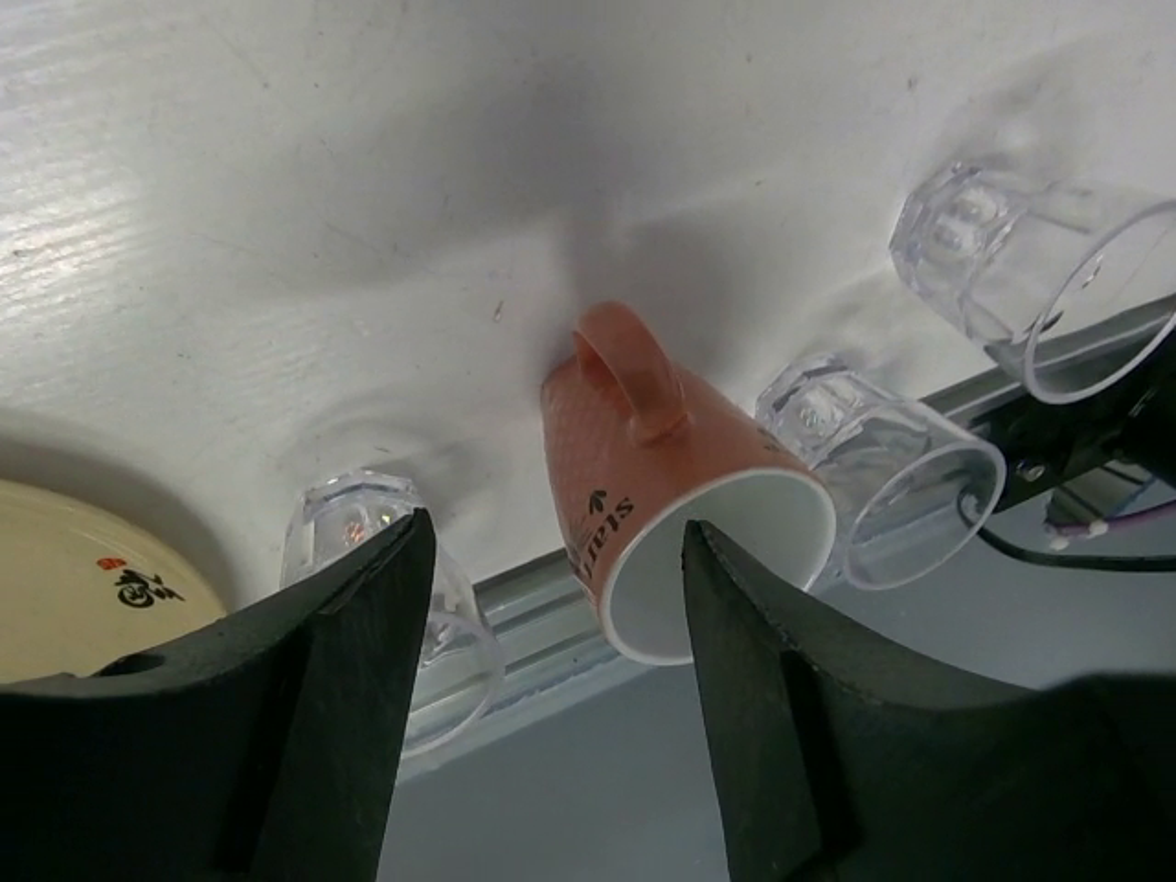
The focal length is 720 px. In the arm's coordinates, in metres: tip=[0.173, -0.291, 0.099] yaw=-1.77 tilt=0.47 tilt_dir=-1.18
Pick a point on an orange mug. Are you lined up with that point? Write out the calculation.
Orange mug: pixel (651, 454)
Spot straight below the gripper: (453, 339)
Error right in the picture ≈ 0.031 m
Error up in the picture ≈ -0.003 m
Picture right, in the arm's axes = (cos(yaw), sin(yaw)) = (cos(-1.77), sin(-1.77)) = (-0.198, -0.980)
Picture up, in the arm's axes = (-sin(yaw), cos(yaw)) = (0.980, -0.198)
Move = error right * picture right + error up * picture up = 0.031 * (-0.198, -0.980) + (-0.003) * (0.980, -0.198) = (-0.009, -0.030) m
New position = tip + move = (0.173, -0.291) + (-0.009, -0.030) = (0.164, -0.321) m
Distance to move = sqrt((-0.009)^2 + (-0.030)^2) = 0.031 m
Lined up (within 0.02 m)? 0.031 >= 0.02, so no
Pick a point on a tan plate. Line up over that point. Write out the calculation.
Tan plate: pixel (96, 592)
Spot straight below the gripper: (453, 339)
Error right in the picture ≈ -0.120 m
Error up in the picture ≈ -0.064 m
Picture right, in the arm's axes = (cos(yaw), sin(yaw)) = (cos(-1.77), sin(-1.77)) = (-0.198, -0.980)
Picture up, in the arm's axes = (-sin(yaw), cos(yaw)) = (0.980, -0.198)
Move = error right * picture right + error up * picture up = -0.120 * (-0.198, -0.980) + (-0.064) * (0.980, -0.198) = (-0.039, 0.130) m
New position = tip + move = (0.173, -0.291) + (-0.039, 0.130) = (0.134, -0.161) m
Distance to move = sqrt((-0.039)^2 + 0.130^2) = 0.136 m
Lined up to begin with (within 0.02 m)? 0.136 >= 0.02, so no
